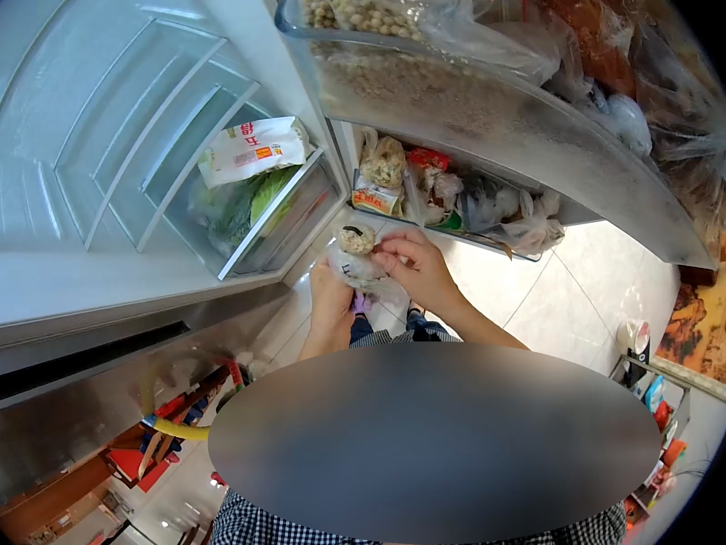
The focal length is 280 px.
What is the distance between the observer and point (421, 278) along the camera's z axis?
319 mm

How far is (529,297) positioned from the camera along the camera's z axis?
1338 mm

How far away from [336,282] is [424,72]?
264 millimetres

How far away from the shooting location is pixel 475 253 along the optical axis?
1.285 meters

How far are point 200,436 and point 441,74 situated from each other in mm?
911

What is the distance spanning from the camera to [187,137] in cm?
70.4

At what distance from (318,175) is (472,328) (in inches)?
26.99

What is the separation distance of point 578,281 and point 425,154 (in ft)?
4.994

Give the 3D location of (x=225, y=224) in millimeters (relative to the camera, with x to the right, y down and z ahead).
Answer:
(-417, -145, 770)

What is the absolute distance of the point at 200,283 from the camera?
65.4 centimetres

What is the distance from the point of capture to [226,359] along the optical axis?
4.176 feet

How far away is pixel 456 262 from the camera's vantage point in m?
1.310

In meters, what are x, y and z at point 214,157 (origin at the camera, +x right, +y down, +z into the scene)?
(-0.335, -0.264, 0.534)

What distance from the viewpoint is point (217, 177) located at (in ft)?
1.809

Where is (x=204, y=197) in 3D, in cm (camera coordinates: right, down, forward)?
(-52.5, -25.0, 79.9)

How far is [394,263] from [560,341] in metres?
1.679

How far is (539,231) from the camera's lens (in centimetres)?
40.3
